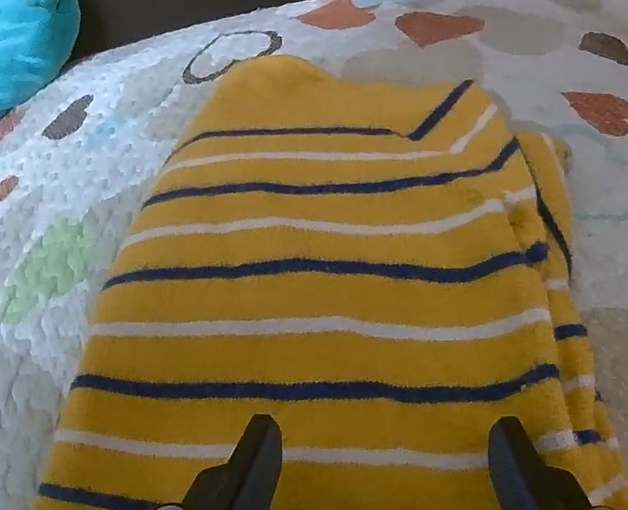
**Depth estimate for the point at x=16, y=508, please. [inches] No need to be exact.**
7

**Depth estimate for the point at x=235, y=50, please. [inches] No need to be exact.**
18

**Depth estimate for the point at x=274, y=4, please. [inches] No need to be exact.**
22

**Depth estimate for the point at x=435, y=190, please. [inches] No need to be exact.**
7

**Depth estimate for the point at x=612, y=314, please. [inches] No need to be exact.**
7

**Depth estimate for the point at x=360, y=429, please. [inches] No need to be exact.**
5

